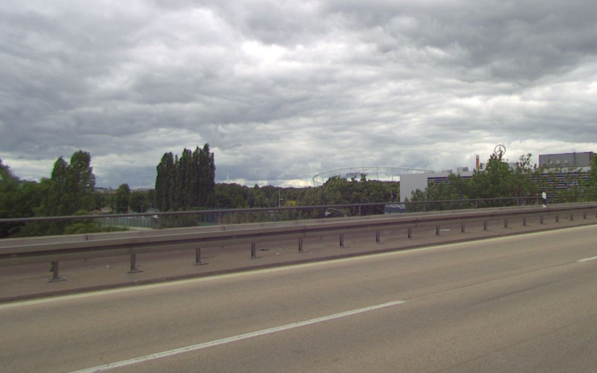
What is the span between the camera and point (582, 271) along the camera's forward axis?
8.88 metres

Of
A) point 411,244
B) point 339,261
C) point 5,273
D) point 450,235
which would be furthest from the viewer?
point 450,235

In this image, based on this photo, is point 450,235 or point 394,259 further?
point 450,235

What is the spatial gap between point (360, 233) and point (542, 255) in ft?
16.8

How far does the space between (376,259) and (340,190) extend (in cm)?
4405

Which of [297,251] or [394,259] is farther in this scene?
[297,251]

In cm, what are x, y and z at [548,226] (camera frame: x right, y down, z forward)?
(892, 137, 1780)

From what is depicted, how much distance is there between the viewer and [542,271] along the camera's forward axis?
904 centimetres

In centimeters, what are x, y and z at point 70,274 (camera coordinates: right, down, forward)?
(-404, 151, 928)

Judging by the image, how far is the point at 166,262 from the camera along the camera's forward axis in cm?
1056

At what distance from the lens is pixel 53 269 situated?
8923 mm

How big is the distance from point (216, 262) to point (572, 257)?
7.49 metres

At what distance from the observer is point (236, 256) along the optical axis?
11.4 metres

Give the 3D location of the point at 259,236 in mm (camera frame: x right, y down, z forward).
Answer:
(-830, 1028, 11040)

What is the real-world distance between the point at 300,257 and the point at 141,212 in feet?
11.4

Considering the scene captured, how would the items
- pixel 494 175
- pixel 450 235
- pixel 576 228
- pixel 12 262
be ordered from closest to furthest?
pixel 12 262 → pixel 450 235 → pixel 576 228 → pixel 494 175

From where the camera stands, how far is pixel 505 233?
1606cm

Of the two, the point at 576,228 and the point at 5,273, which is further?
the point at 576,228

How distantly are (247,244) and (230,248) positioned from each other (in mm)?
453

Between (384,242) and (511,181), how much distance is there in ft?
79.0

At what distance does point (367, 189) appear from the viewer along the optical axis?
55.2m

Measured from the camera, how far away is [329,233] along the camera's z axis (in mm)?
12231

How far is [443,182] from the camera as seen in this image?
38.2 metres
